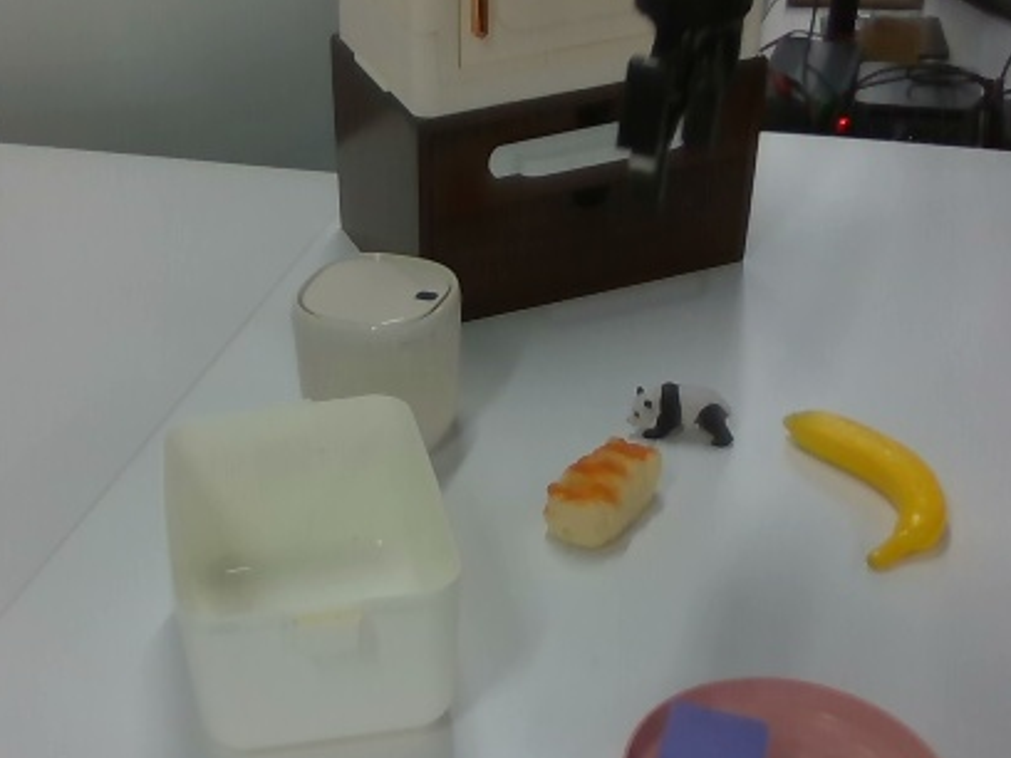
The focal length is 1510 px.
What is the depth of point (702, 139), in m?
1.07
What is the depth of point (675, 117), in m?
0.97
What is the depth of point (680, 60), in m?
0.95
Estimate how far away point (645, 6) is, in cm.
95.0
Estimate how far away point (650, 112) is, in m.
0.95
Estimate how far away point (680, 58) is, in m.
0.95
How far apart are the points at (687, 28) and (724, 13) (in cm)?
2.4
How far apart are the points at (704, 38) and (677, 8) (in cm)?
5.1
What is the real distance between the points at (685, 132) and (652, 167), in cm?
10.2
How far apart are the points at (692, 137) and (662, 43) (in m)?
0.13
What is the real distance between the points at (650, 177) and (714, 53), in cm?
9.0
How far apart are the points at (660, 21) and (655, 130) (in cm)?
6.7
